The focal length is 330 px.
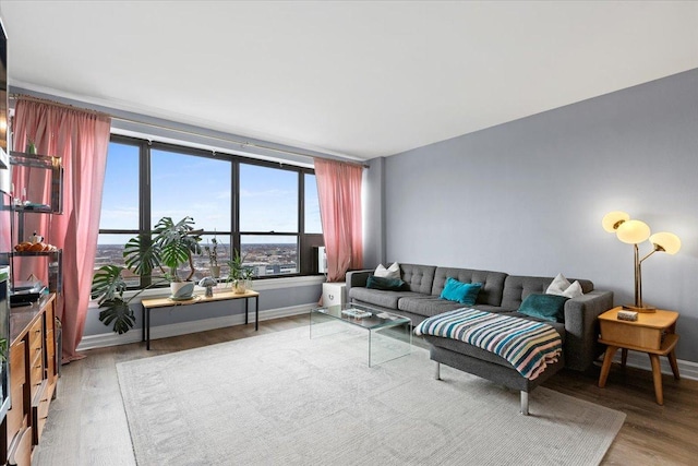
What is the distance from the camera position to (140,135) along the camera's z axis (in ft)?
12.2

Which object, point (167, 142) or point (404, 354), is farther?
point (167, 142)

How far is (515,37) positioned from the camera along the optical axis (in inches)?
90.4

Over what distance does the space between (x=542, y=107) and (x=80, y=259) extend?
4.92 meters

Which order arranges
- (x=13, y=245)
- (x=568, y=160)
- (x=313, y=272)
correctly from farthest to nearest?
(x=313, y=272)
(x=568, y=160)
(x=13, y=245)

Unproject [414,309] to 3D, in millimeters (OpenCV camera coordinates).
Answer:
(748, 866, 3752)

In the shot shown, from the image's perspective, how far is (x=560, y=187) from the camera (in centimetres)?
352

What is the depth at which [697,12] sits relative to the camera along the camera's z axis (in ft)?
6.65

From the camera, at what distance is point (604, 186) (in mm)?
3213

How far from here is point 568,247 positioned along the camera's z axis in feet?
11.3

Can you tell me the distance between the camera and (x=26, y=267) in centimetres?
287

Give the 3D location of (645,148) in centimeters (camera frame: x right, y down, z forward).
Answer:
(267, -76, 298)

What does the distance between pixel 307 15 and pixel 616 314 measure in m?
3.17

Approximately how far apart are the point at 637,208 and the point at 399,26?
106 inches

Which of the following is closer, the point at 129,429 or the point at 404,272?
the point at 129,429

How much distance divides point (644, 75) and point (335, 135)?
3.17m

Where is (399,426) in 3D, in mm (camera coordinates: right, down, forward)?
(312, 1189, 2037)

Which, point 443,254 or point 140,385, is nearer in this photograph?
point 140,385

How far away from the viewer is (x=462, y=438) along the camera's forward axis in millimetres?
1928

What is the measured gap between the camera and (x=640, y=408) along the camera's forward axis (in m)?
2.25

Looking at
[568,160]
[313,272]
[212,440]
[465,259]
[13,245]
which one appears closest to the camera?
[212,440]

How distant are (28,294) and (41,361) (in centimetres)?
43

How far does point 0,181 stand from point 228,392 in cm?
187
